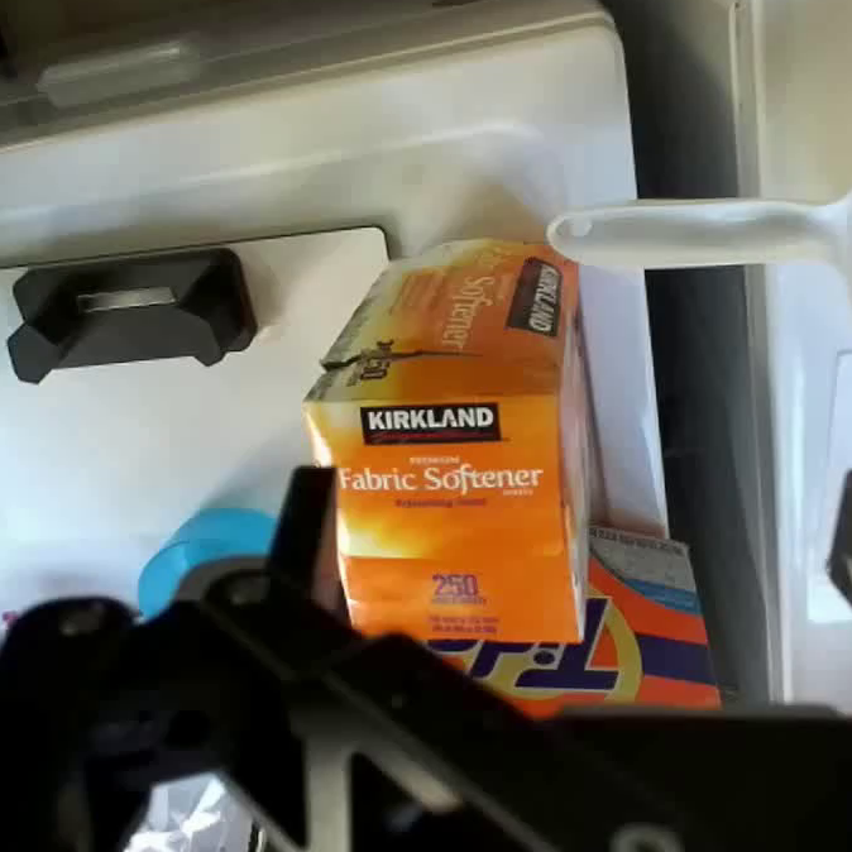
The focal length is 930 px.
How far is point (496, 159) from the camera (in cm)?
49.3
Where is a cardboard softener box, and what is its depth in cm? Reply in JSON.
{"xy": [453, 451], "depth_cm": 37.4}
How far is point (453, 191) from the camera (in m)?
0.504
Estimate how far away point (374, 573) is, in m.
0.413
